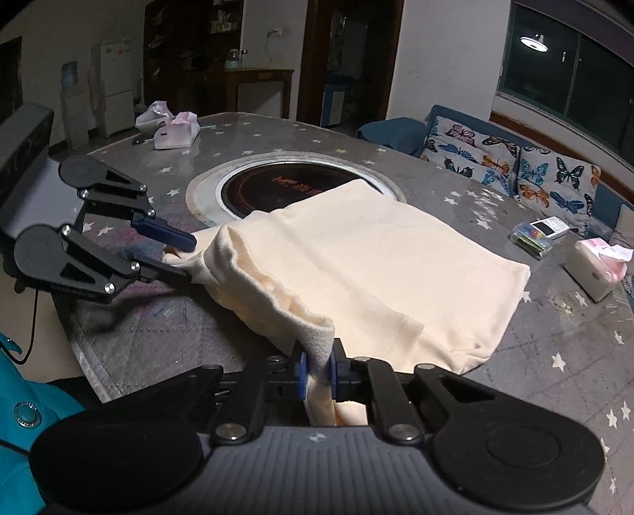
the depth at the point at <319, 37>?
~2.022 m
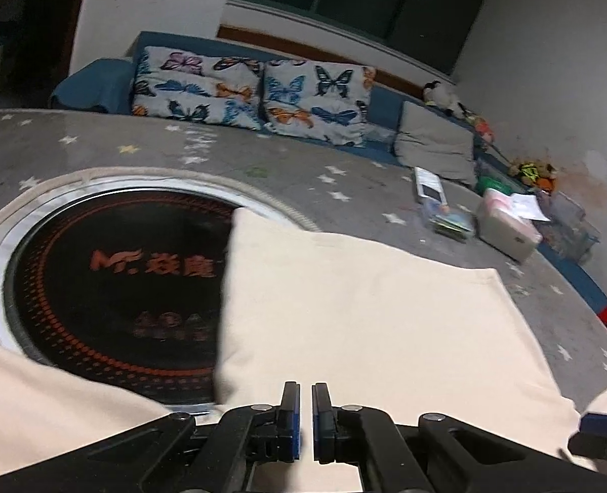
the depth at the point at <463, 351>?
~0.264 m
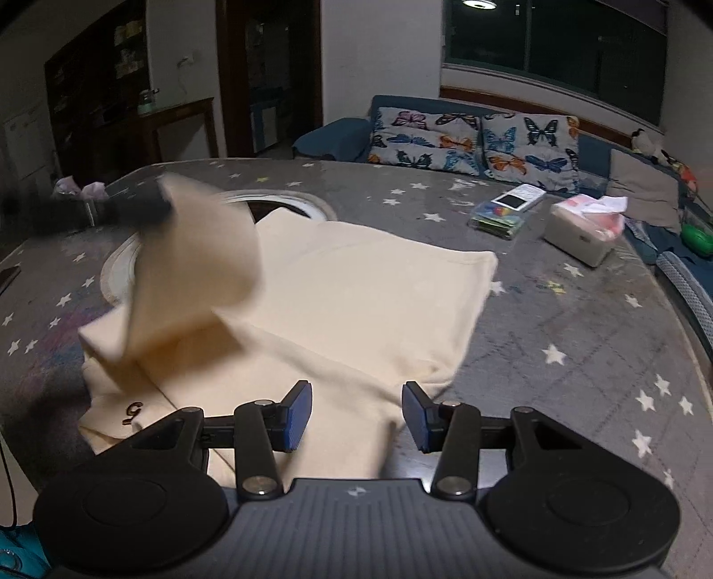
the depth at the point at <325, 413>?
~0.187 m
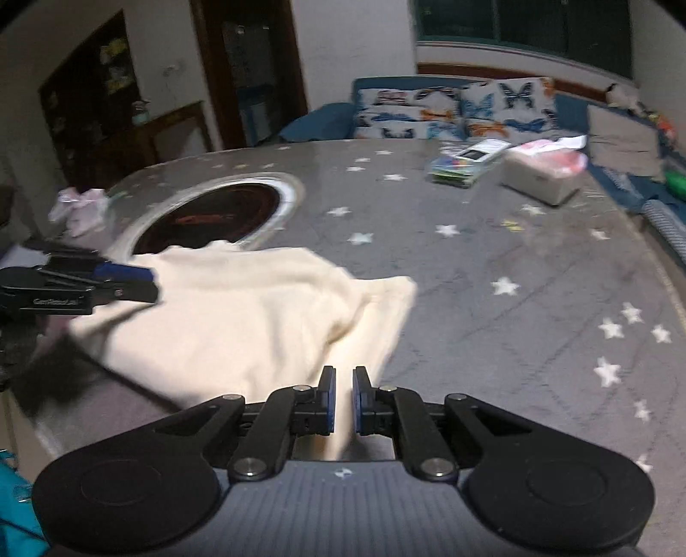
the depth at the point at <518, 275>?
~0.246 m
